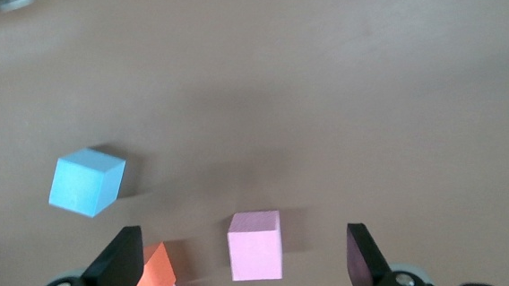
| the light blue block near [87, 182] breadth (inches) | 3.3 |
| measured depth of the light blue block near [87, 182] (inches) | 16.7 |
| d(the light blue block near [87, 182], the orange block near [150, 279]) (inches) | 5.7 |
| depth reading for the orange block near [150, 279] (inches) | 17.1 |
